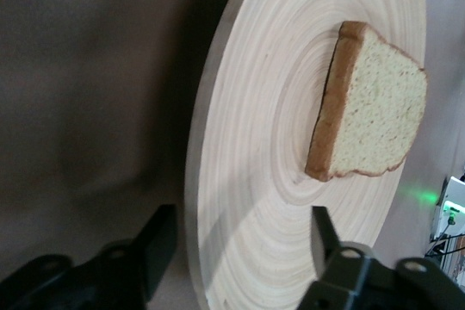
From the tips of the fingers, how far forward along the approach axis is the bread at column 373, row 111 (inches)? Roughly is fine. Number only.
4
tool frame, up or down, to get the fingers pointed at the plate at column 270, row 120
up
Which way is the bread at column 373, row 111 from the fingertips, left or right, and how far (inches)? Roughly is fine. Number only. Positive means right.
4
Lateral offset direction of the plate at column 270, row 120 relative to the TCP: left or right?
right
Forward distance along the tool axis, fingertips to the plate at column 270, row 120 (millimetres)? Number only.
35
